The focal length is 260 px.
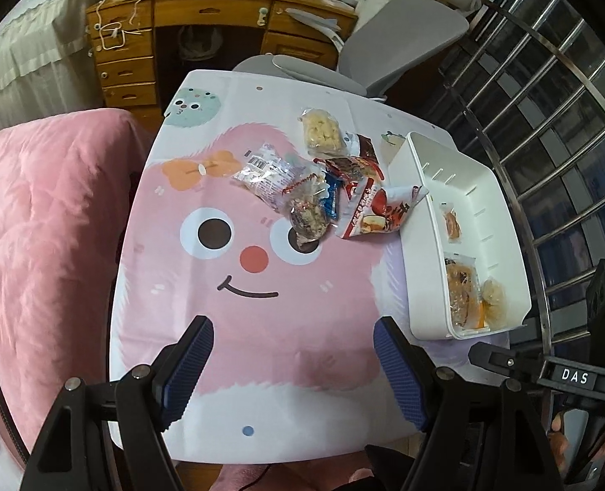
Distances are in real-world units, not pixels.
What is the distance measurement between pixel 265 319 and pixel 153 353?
0.136 meters

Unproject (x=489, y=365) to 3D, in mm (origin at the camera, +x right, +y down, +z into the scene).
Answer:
(147, 91, 147)

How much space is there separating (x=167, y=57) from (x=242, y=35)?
0.426 meters

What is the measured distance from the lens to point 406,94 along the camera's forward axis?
85.7 cm

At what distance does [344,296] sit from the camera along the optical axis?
0.324 metres

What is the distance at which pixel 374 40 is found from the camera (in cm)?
63.9

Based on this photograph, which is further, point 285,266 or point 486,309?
point 486,309

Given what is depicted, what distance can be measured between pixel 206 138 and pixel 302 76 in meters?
0.288

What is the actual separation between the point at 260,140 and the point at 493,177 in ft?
1.533

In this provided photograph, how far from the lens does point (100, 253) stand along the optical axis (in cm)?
47.1

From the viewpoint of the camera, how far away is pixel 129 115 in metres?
0.524

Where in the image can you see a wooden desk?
(217, 23)

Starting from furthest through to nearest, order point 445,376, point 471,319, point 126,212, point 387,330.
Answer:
point 126,212 > point 471,319 > point 387,330 > point 445,376

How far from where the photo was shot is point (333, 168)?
36.6 centimetres

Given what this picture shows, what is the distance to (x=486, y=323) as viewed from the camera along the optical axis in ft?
1.171

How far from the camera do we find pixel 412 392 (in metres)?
0.072

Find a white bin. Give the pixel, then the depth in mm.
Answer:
(429,271), 300 mm

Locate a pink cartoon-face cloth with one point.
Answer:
(250, 305)

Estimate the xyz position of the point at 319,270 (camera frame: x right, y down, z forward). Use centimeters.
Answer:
(2.2, 3.1, 32.8)

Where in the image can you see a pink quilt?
(31, 242)

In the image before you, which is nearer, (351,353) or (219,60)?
(351,353)
